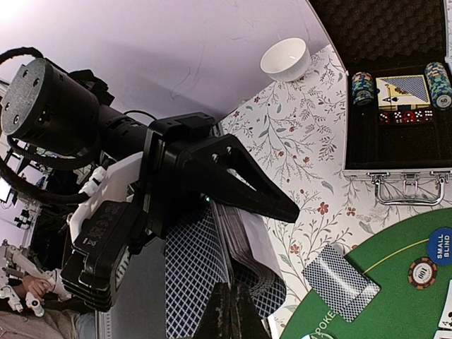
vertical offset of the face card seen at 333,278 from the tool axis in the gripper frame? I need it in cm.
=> down: 17 cm
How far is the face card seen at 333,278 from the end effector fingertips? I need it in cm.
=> about 26 cm
